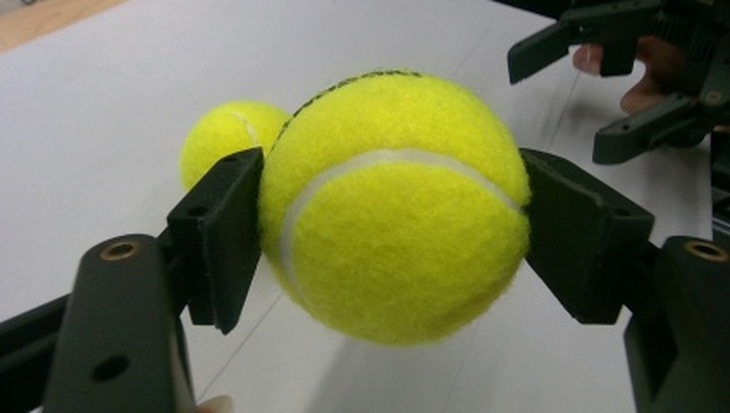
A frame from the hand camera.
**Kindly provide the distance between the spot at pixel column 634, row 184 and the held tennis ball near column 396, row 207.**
10.1in

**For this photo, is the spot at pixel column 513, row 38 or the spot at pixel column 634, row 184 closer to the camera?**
the spot at pixel column 634, row 184

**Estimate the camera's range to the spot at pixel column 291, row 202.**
3.3in

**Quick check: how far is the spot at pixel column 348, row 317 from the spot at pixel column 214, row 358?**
4.3in

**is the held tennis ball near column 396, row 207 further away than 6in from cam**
nope

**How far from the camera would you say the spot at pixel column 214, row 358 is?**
6.6in

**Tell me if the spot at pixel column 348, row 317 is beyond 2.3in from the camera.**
yep

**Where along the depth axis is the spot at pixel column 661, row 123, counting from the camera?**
6.8in

